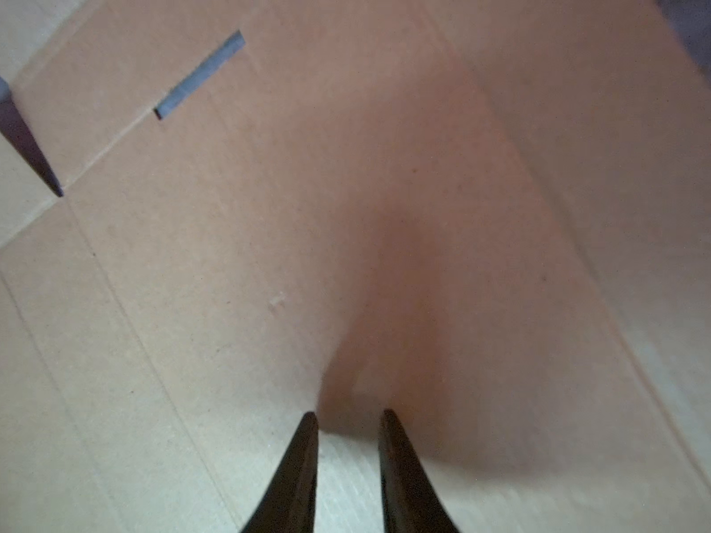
### What is the distance between the camera and the surface at (x=172, y=411)?
The surface at (x=172, y=411) sits about 114 millimeters away.

### Where along the depth axis is the surface at (x=523, y=258), counting from the camera?
92 millimeters from the camera.

### camera to the surface at (x=33, y=245) distance pls
Roughly 118 millimeters.

### How far away from the viewer does the surface at (x=376, y=465) sit?
Looks like 104 millimeters.

### what is distance of the surface at (x=69, y=219) to the camera
Close to 114 millimeters.

### Say how far the surface at (x=523, y=258) is from the surface at (x=69, y=219).
About 166 millimeters, straight-line.

### Could you estimate how far the surface at (x=333, y=296) is from the camera?
Depth: 102 millimeters.

### Roughly how far is the surface at (x=376, y=465) from the surface at (x=144, y=493) in the actual scene?
Straight line: 96 millimeters.

